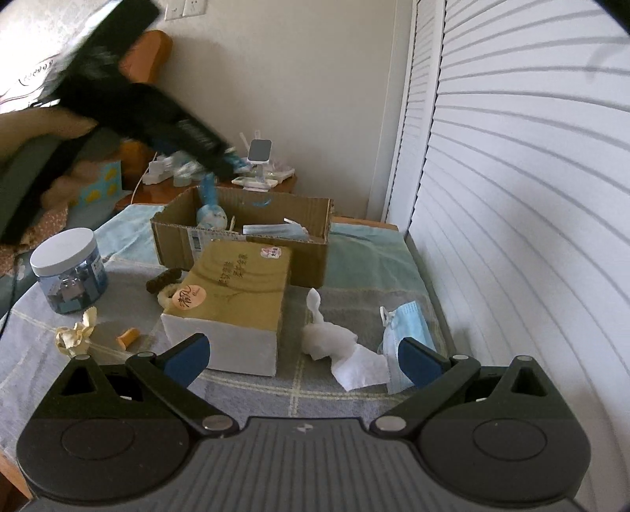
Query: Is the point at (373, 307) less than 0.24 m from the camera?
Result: No
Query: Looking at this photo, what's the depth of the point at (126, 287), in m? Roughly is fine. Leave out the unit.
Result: 0.32
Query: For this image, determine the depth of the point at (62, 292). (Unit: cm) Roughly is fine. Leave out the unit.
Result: 26
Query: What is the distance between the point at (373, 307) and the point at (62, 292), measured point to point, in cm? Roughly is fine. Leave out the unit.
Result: 37
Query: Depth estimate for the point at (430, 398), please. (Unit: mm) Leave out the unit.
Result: 64
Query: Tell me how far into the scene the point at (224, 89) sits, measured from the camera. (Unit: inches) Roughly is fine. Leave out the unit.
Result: 34
